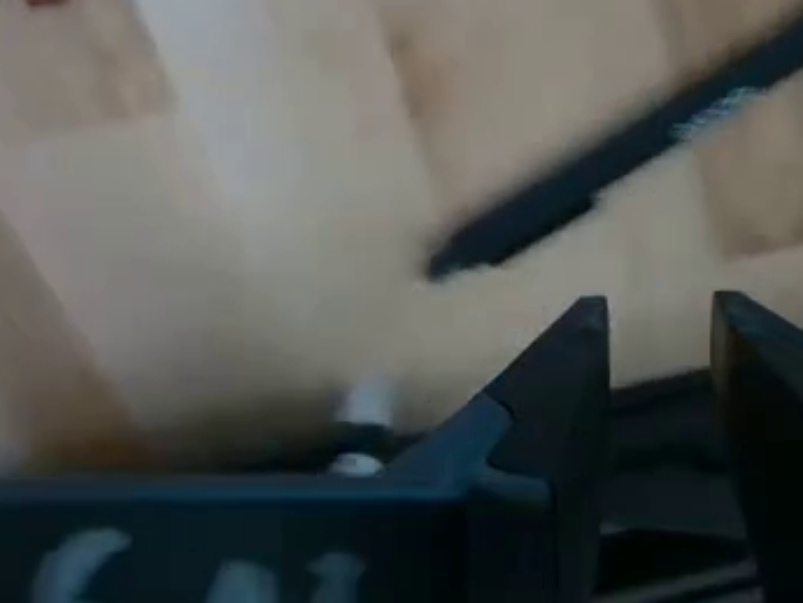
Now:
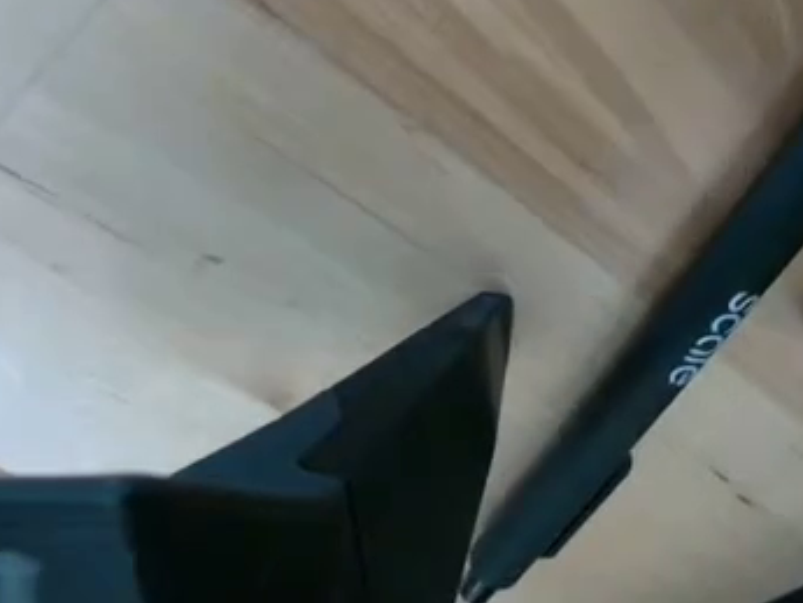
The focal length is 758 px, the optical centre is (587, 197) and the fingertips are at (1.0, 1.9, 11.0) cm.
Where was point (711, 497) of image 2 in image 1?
[621, 261]
